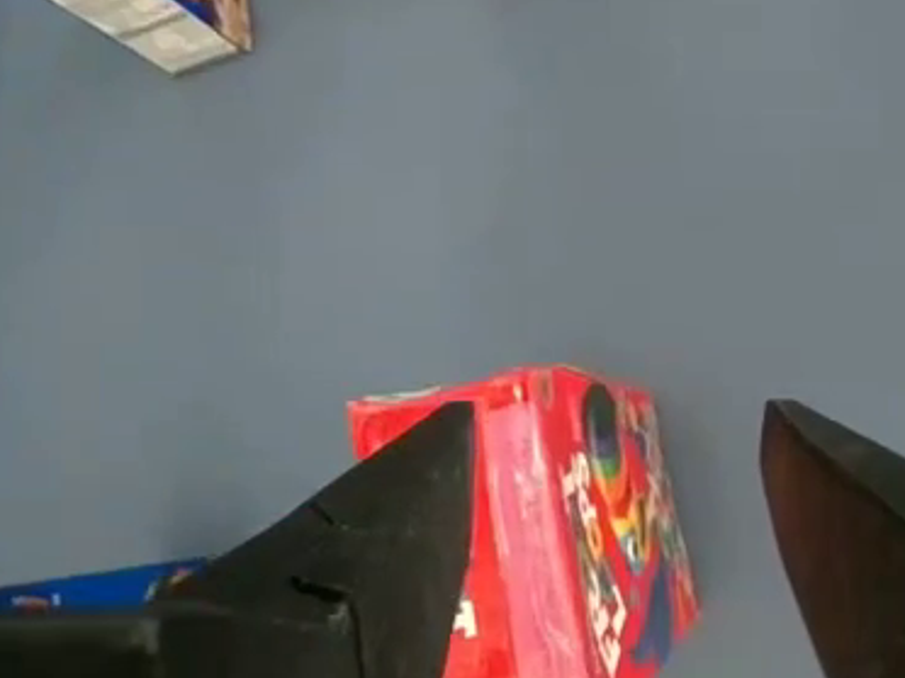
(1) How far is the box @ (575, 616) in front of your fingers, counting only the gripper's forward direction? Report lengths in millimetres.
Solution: 9 mm
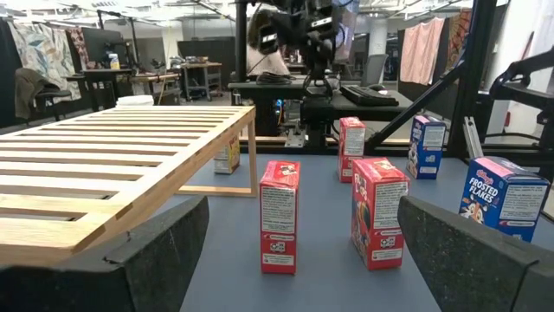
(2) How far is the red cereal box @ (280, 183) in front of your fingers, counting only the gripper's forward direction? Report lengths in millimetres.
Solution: 178 mm
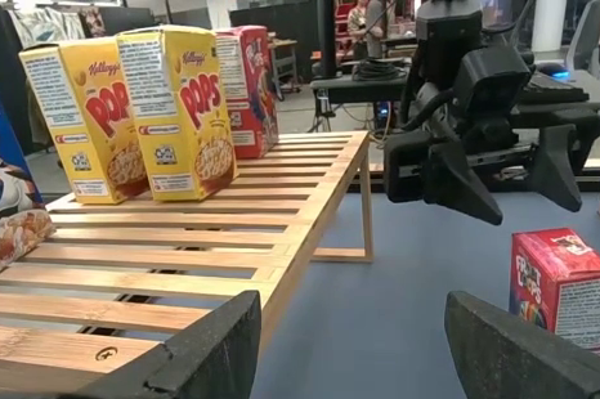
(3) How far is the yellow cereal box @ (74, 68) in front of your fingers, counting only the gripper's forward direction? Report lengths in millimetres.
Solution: 226 mm
